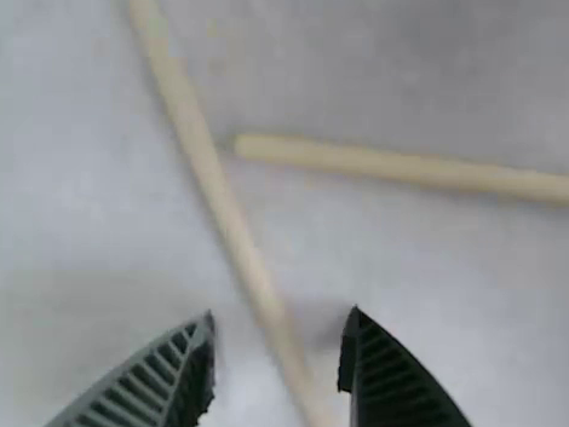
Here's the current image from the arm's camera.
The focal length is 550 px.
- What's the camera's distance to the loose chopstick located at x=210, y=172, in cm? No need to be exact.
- Somewhere near 12 cm.
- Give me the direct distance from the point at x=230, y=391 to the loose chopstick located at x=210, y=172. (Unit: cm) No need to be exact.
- About 6 cm.
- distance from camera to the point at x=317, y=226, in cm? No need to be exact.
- The camera is 13 cm from the point at x=317, y=226.
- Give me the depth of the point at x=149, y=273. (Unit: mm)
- Looks like 129 mm.
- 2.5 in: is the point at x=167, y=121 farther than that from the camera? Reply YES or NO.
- YES
